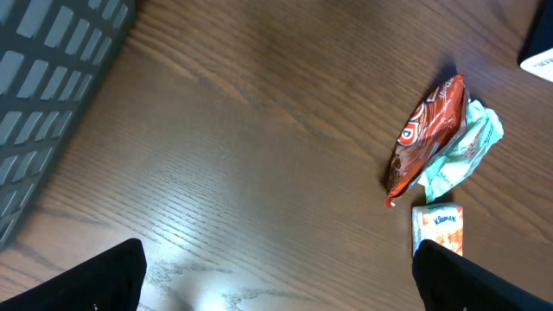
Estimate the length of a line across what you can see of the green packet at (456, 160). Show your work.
True span ≈ 12.3 cm
Endpoints: (428, 201), (492, 110)
Span in the image = √((492 - 428)² + (201 - 110)²) = 111 px
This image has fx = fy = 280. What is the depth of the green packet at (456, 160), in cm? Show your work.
Distance from the camera = focal length · true span / span in the image = 280 · 12.3 / 111 = 31.0 cm
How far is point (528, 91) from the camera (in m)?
0.352
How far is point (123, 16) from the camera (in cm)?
24.4
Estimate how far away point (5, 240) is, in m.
0.284
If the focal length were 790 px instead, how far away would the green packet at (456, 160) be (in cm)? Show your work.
Distance from the camera = focal length · true span / span in the image = 790 · 12.3 / 111 = 87.5 cm
